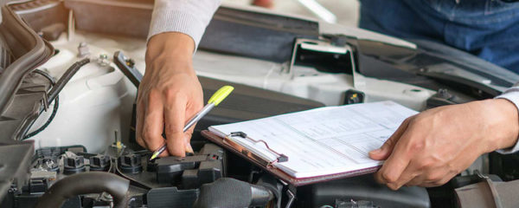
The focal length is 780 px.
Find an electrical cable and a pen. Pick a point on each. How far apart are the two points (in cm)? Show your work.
Electrical cable: at (57, 91), depth ≈ 103.4 cm
Pen: at (201, 113), depth ≈ 105.3 cm
Gap across the image ≈ 19.2 cm
Depth gap = 105.3 - 103.4 = 1.9 cm
Total distance = sqrt(gap across the image^2 + depth gap^2) = sqrt(19.2^2 + 1.9^2) = 19.3 cm
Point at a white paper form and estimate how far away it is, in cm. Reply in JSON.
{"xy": [322, 136], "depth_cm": 104.8}
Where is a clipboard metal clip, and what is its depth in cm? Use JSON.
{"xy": [245, 136], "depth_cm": 101.6}
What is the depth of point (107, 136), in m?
1.127
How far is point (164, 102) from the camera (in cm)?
104.3
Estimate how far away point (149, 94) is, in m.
1.065
